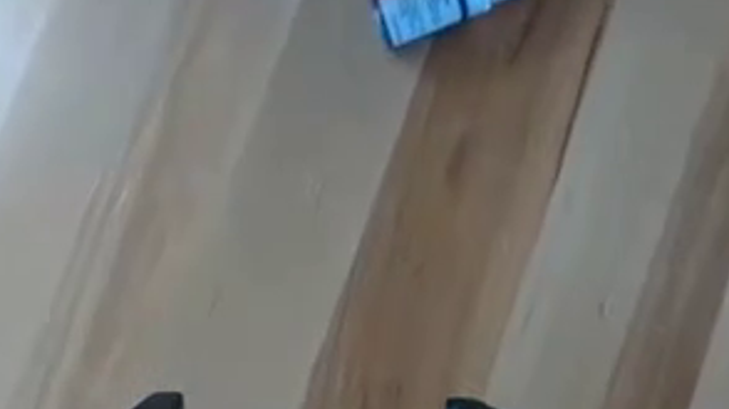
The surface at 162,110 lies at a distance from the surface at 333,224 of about 7.0 cm.
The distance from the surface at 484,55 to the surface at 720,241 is 7.7 cm.
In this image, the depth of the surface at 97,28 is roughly 26.7 cm.
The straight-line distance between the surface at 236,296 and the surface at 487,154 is 7.8 cm.
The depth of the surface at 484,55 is 23.1 cm.
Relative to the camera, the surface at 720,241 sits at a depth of 20.1 cm.
